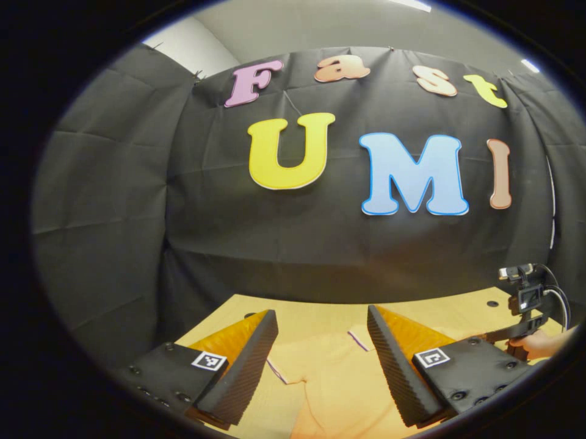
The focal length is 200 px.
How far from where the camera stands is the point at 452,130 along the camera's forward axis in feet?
0.98

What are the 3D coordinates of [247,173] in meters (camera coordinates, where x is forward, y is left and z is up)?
(0.456, 0.113, 0.127)

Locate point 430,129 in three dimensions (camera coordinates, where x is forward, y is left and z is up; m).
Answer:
(0.319, -0.304, 0.242)

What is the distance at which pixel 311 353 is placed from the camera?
0.23 meters

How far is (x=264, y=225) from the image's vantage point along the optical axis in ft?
1.48

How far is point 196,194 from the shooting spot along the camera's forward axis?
50.5 centimetres

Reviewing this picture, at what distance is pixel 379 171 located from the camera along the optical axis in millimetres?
355

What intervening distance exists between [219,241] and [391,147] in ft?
1.60

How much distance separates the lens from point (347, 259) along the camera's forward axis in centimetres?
40.4

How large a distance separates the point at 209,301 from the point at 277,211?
0.40 metres

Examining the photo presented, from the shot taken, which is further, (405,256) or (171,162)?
(171,162)

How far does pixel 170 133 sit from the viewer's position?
508 mm

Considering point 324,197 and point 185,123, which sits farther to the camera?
point 185,123

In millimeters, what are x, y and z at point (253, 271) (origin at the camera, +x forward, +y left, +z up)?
(471, 104, -148)

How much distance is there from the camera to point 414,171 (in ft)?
1.09

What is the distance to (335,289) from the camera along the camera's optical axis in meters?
0.41

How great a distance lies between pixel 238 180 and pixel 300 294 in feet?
1.15

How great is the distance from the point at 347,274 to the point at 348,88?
51.4cm

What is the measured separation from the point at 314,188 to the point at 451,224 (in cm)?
32.6

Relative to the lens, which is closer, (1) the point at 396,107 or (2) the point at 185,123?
(1) the point at 396,107

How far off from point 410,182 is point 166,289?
0.83 m
